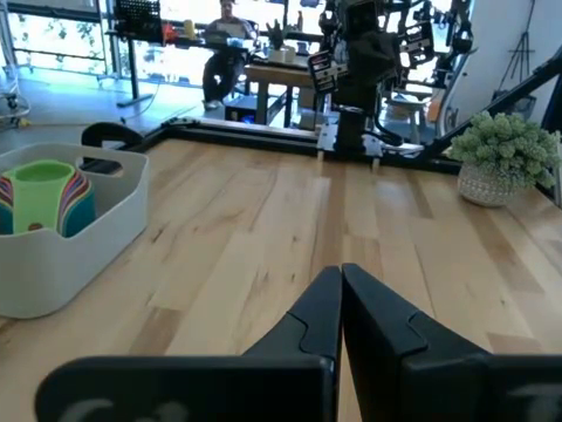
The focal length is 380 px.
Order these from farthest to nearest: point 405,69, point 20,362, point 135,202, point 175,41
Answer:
point 175,41 → point 405,69 → point 135,202 → point 20,362

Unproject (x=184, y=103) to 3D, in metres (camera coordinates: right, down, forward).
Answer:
(-0.968, -1.079, 3.895)

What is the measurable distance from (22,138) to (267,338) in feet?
12.333

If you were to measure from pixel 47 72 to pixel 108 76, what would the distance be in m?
0.727

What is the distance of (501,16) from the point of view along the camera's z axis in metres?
3.550

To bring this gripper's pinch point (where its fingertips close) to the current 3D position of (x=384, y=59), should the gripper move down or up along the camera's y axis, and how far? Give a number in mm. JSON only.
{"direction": "up", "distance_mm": 252}

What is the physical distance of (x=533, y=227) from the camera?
54.4cm

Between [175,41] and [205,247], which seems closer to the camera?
[205,247]

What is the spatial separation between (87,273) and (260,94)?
1.869 metres

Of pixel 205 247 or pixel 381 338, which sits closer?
pixel 381 338

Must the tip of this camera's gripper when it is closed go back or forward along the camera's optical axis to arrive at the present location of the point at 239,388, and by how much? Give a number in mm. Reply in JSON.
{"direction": "back", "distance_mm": 73}

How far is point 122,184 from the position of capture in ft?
1.494

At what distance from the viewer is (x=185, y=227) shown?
476 mm

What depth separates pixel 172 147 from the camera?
0.746 meters

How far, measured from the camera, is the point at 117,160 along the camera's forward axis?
1.503 ft

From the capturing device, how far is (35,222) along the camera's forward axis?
0.335 metres

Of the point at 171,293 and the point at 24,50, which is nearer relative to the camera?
the point at 171,293

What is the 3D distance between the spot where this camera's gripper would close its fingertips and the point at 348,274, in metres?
0.013

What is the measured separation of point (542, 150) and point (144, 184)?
53.5cm

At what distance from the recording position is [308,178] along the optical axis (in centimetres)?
65.1

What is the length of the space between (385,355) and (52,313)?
0.352 meters

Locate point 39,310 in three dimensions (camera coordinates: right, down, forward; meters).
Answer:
(-0.200, 0.082, 0.324)

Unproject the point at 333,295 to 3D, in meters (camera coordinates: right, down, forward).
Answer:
(0.011, 0.018, 0.082)

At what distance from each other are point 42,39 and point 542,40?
16.679 ft

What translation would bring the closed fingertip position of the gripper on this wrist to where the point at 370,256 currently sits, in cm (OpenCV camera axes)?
(9.1, 3.4, 33.9)

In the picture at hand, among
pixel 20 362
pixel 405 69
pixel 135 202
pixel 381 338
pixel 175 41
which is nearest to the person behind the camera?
pixel 381 338

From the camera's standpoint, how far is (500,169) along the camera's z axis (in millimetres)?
534
